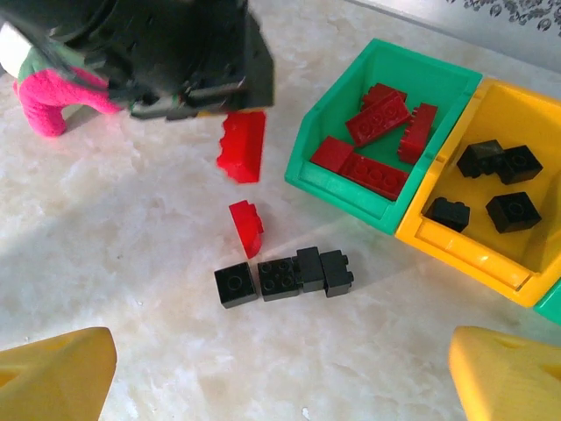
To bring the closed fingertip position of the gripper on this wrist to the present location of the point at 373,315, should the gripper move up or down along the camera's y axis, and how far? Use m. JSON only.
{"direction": "down", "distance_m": 0.055}

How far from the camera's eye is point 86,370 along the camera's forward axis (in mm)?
81

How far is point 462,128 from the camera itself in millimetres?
304

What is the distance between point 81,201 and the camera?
1.278ft

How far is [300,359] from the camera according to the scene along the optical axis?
0.967 feet

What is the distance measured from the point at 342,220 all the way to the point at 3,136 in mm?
452

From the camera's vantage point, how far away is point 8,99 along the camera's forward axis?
48.4 centimetres

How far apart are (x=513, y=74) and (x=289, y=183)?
13.13 inches

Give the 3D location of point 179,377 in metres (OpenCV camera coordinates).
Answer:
(-0.087, 0.140, 0.293)

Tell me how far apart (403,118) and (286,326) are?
248 millimetres

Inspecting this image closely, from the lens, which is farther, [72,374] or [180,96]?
[180,96]

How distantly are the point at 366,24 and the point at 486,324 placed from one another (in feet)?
1.453

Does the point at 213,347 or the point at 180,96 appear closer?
the point at 180,96

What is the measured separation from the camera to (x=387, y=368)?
286 mm

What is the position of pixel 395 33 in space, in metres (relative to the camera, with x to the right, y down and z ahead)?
(0.168, -0.263, 0.499)

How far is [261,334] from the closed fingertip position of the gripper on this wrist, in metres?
0.226

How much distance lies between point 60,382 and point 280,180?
0.326 meters

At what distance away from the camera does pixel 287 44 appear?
504 millimetres

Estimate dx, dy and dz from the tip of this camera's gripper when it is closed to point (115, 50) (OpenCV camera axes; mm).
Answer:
(-72, -106, 55)

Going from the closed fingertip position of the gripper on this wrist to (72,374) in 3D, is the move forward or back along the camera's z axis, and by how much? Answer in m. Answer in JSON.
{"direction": "back", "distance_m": 0.018}

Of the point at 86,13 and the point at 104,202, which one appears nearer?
the point at 86,13

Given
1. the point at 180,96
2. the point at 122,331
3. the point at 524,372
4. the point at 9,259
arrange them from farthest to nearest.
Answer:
the point at 9,259 → the point at 122,331 → the point at 180,96 → the point at 524,372

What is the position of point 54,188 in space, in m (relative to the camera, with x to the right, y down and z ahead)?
(-0.265, -0.031, 0.401)

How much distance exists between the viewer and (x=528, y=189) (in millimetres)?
356

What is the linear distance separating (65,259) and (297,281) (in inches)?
9.64

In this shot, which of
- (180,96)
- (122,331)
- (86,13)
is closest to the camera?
(86,13)

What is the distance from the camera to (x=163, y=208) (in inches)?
14.88
